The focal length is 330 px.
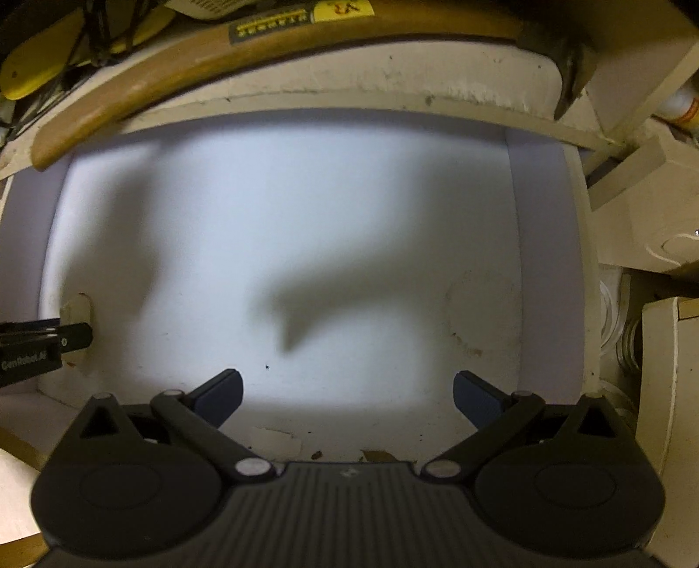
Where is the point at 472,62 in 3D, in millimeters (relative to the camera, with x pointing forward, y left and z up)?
(123, -62, 118)

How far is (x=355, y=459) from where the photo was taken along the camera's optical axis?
186mm

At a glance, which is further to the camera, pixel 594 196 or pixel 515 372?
pixel 515 372

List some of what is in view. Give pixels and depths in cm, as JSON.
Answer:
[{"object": "dusty white bench", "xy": [349, 83], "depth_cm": 12.3}, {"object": "hammer", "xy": [183, 60], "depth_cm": 10.6}]

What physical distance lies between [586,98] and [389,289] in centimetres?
17.0

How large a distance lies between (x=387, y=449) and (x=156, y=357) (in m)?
0.168

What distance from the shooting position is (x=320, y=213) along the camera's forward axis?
0.205 metres

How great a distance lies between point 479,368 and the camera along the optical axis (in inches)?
7.50

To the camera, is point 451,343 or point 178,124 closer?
point 451,343

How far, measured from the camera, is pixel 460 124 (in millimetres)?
211

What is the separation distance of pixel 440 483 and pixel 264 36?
0.549 ft

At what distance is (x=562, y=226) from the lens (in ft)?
0.473

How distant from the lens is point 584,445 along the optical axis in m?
0.052

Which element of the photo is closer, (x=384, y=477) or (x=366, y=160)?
(x=384, y=477)

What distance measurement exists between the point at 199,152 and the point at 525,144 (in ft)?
0.780

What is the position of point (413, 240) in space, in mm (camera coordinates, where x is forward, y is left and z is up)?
(202, -41, 36)

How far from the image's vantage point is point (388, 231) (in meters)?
0.203

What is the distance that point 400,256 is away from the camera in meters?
0.201
